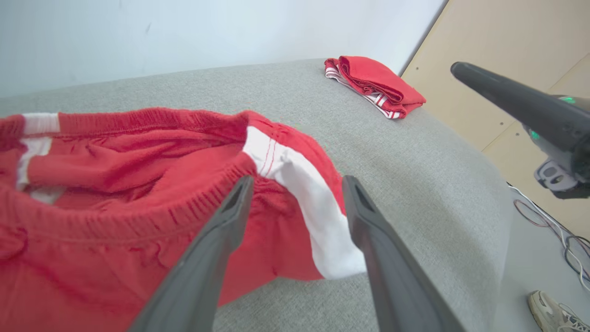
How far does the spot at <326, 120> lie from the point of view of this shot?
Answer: around 32.9 centimeters
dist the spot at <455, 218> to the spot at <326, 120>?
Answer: around 20.0 centimeters
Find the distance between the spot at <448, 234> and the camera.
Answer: around 23.1 centimeters
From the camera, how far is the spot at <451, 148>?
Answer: around 36.3 centimeters
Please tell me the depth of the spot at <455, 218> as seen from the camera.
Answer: around 25.2 centimeters
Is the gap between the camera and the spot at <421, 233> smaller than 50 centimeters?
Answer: yes
